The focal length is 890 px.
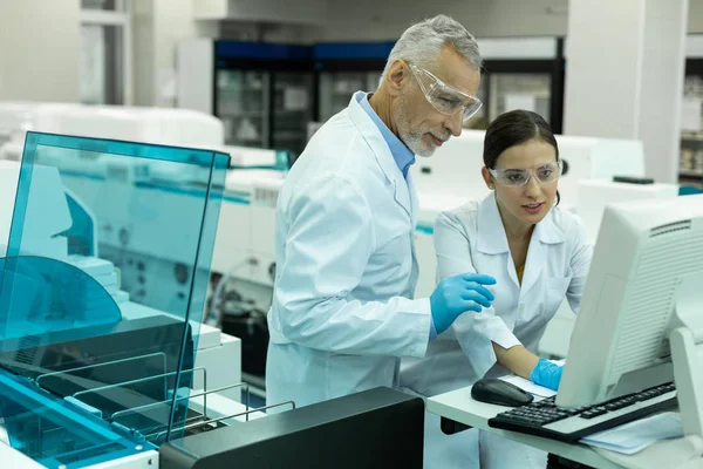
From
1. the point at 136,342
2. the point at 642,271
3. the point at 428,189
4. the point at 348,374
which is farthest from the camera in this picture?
the point at 428,189

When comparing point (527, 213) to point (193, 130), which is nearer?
point (527, 213)

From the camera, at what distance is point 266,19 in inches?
344

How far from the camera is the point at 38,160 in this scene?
1821 millimetres

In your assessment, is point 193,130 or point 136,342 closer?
point 136,342

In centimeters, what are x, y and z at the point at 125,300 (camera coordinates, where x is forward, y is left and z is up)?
(168, 43, -13)

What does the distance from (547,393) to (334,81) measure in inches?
313

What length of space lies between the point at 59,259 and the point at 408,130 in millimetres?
759

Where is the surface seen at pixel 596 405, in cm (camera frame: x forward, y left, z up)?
(154, -42, -29)

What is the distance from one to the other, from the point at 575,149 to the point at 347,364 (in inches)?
83.8

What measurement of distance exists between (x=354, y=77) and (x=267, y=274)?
505 cm

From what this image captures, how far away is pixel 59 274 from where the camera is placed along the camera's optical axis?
1.74 m

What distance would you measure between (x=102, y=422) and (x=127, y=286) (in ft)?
0.89

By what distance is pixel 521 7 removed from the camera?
26.3 ft

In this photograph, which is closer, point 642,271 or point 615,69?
point 642,271

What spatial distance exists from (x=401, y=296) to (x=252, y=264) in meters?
2.65

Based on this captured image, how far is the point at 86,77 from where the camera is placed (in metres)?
8.90

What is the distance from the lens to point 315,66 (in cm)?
929

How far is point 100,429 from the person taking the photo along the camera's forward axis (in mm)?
1437

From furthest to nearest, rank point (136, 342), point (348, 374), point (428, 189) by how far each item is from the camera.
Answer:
point (428, 189)
point (348, 374)
point (136, 342)

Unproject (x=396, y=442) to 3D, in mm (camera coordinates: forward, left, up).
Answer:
(1547, -78, -361)

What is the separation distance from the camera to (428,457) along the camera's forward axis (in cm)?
205

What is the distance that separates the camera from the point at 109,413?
149 cm
